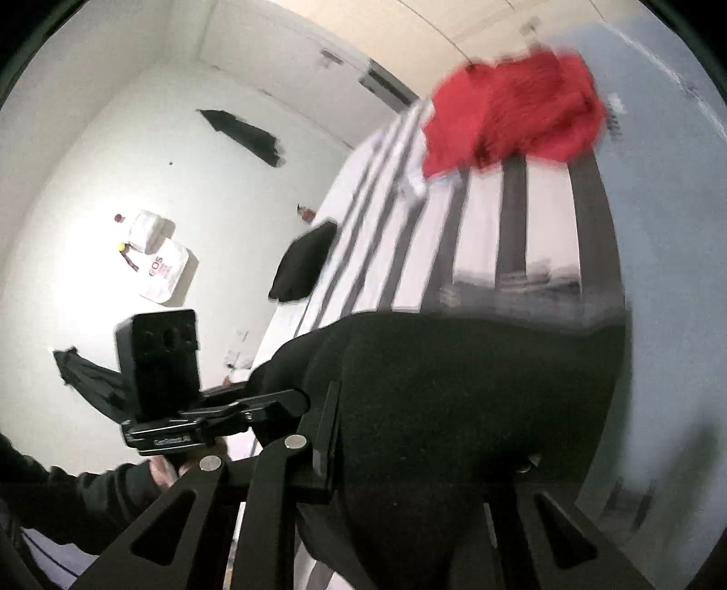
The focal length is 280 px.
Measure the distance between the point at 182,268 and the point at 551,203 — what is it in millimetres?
2033

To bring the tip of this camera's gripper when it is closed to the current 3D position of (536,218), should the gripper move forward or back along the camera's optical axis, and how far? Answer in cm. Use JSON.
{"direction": "forward", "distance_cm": 12.8}

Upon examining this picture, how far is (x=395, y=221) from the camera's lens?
51.7 cm

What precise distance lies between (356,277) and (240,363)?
171.6 cm

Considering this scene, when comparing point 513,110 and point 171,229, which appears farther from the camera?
point 171,229

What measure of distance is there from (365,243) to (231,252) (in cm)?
169.5

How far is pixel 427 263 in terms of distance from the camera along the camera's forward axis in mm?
384

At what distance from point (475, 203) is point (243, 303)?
6.373 feet

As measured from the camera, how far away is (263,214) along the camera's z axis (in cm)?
203.4

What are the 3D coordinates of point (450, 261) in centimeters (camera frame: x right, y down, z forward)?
(11.2, -6.9, 34.7)

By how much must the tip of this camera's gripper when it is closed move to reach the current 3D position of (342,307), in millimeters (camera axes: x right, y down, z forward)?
(-43, -51, 403)

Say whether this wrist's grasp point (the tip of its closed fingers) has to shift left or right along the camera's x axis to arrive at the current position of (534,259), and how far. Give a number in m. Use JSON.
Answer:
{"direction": "right", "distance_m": 0.171}

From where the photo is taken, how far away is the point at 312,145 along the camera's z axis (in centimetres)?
221.5

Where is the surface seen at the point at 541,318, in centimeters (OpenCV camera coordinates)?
(15.8, 0.3, 21.5)

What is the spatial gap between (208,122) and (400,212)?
230.6 centimetres

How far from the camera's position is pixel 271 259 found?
208.8 cm

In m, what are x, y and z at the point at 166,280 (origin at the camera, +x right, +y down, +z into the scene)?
(-1.350, -0.233, 1.557)

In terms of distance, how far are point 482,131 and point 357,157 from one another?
0.79 m

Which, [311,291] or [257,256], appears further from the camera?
[257,256]

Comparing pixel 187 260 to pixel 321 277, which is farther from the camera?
pixel 187 260

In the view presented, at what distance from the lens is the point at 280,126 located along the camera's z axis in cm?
202.4

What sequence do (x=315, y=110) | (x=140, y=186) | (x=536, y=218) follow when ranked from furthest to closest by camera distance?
1. (x=315, y=110)
2. (x=140, y=186)
3. (x=536, y=218)

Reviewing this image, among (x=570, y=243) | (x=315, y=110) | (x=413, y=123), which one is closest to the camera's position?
(x=570, y=243)

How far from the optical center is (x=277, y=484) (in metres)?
0.06

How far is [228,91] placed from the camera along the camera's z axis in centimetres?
170.3

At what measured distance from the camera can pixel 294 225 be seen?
7.188ft

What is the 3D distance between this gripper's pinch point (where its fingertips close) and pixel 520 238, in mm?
251
